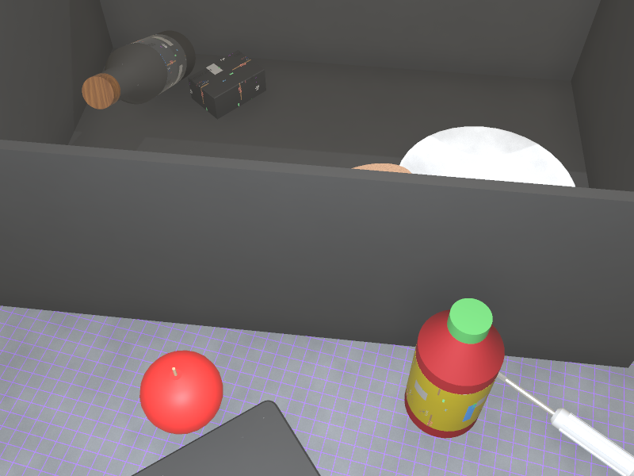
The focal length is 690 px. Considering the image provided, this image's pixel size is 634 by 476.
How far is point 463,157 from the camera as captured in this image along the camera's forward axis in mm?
766

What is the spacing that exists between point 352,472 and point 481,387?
134mm

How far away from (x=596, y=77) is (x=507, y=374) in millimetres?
355

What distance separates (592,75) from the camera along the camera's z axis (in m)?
0.772

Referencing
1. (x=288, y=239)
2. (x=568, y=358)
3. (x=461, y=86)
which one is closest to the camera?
(x=288, y=239)

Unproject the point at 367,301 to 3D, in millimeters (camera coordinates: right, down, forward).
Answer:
(42, 53, 582)

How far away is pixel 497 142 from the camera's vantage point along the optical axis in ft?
2.522

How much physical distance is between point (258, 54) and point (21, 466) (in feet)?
1.799

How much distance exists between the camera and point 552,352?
61.5 centimetres

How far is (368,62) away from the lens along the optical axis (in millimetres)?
868

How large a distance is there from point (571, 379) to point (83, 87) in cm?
51.3

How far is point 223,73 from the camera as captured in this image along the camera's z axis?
2.667 ft

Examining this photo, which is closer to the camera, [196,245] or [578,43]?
[196,245]

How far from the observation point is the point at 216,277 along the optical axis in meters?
0.579

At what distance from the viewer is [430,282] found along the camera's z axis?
550 millimetres

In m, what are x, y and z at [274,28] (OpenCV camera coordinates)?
(-0.052, -0.256, 0.843)

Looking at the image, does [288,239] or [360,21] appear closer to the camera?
[288,239]
